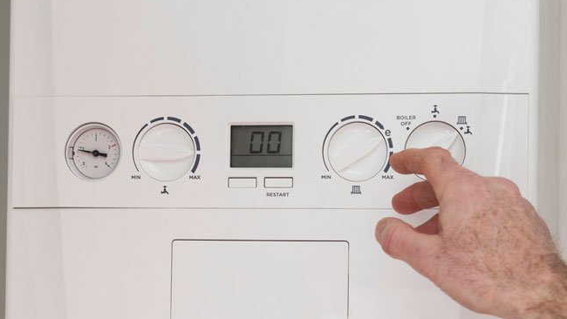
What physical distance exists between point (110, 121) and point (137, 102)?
34mm

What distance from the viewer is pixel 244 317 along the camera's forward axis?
104cm

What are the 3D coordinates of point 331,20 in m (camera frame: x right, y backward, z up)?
(0.05, -1.06, 0.14)

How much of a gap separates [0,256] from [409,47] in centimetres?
62

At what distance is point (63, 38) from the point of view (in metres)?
1.09

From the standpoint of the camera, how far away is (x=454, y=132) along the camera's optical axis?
104cm

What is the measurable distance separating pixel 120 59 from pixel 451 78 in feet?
1.09

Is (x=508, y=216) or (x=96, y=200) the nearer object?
(x=508, y=216)

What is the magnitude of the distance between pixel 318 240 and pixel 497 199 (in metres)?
0.20

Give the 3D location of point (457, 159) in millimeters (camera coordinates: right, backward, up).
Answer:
(167, -1033, 0)

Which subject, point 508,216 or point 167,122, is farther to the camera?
point 167,122

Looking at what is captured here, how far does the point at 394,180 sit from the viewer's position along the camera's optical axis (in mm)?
1042

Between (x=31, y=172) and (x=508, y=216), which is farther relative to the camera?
(x=31, y=172)

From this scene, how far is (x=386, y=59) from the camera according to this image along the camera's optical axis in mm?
1050

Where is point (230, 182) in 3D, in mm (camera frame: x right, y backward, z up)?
(-53, -1064, -23)

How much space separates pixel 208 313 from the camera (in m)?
1.04

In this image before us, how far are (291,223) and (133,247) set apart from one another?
16cm

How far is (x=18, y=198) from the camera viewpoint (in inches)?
42.8

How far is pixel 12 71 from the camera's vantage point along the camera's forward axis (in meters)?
1.10

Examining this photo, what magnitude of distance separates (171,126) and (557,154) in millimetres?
511

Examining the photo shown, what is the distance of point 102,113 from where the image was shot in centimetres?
108
